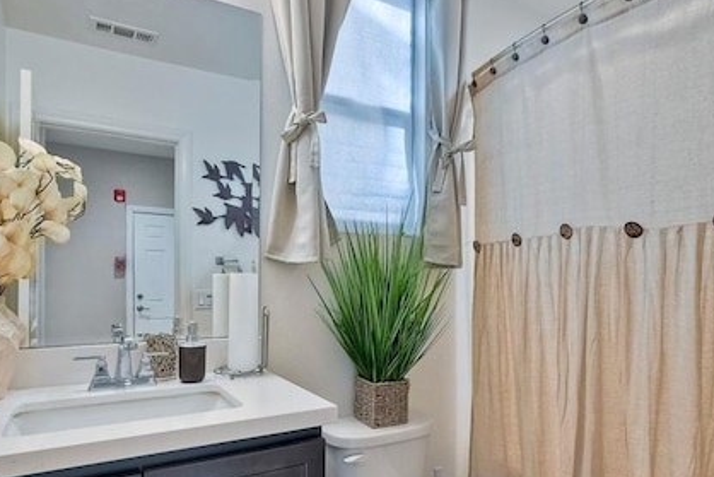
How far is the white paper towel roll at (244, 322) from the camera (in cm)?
150.3
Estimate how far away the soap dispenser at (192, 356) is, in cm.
139.9
